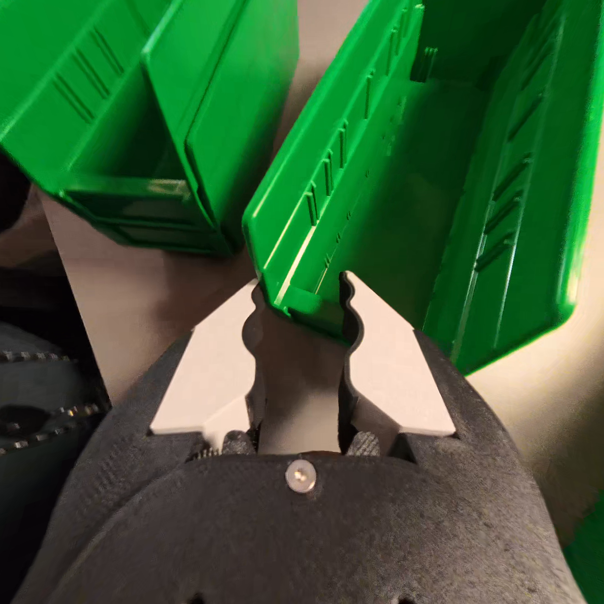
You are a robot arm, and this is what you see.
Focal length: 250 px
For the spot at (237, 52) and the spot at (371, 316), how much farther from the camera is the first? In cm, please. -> Roughly 4.4 centimetres
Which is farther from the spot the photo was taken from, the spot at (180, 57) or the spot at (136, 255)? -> The spot at (136, 255)
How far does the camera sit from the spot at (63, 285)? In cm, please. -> Roughly 32.0 centimetres
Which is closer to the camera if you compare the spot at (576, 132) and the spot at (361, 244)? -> The spot at (576, 132)
